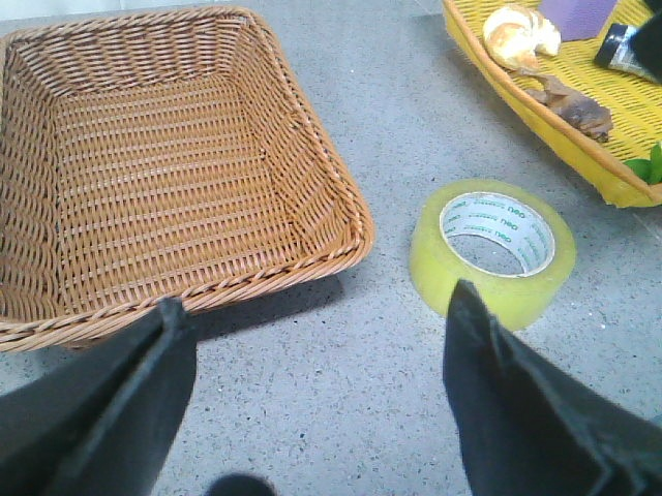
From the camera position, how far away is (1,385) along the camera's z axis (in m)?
0.310

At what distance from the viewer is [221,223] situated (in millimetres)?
395

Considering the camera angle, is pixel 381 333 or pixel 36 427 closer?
pixel 36 427

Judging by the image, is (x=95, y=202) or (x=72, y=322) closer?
(x=72, y=322)

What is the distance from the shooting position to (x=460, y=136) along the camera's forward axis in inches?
20.02

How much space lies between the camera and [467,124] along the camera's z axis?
1.717ft

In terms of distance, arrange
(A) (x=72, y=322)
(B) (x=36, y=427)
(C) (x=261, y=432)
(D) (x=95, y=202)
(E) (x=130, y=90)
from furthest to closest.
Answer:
(E) (x=130, y=90) > (D) (x=95, y=202) > (C) (x=261, y=432) > (A) (x=72, y=322) > (B) (x=36, y=427)

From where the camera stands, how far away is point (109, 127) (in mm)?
460

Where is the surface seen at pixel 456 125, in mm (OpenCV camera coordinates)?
(128, -102, 521)

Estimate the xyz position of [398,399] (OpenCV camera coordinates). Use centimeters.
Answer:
(4.3, 11.1, 32.4)

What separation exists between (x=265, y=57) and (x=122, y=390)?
16.78 inches

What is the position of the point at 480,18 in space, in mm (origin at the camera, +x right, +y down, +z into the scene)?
(180, -250, 617)

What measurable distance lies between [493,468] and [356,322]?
0.891 feet

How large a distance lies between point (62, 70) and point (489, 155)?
41.1 centimetres

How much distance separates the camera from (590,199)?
46.0cm

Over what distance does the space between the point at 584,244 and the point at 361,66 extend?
1.016 ft

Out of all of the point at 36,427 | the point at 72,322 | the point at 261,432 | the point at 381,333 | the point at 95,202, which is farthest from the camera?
the point at 95,202

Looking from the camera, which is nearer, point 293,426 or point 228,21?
point 293,426

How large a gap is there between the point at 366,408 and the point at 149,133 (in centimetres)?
30.5

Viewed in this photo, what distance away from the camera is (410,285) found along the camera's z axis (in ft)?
1.261

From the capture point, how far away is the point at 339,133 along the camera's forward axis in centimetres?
49.9

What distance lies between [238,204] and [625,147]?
0.377m

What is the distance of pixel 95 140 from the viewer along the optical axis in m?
0.447
